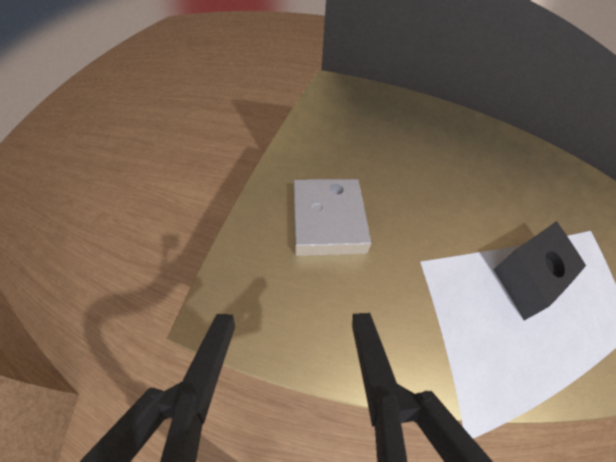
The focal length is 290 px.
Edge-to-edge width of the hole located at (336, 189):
1.9 cm
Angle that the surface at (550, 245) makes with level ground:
1 degree
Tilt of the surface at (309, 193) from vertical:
90 degrees
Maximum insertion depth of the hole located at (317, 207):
0.3 cm
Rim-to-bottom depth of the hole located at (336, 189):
1.4 cm
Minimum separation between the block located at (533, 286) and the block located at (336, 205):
18.5 cm
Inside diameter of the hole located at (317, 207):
1.4 cm
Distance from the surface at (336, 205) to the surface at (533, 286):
27.6 cm
